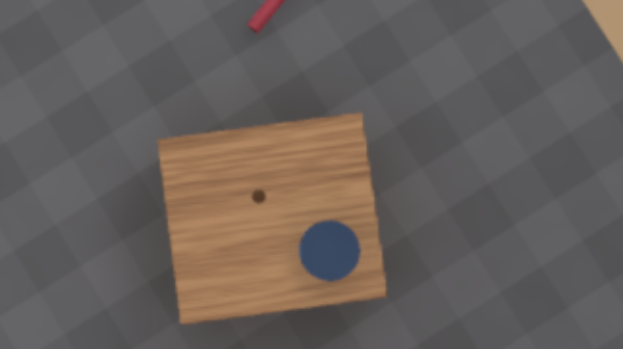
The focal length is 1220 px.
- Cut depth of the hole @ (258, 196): 0.4 centimeters
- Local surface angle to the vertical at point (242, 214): 90°
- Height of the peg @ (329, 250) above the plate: 0.6 centimeters
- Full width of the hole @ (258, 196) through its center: 0.4 centimeters
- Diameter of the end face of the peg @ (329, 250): 1.9 centimeters
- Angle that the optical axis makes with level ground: 86°
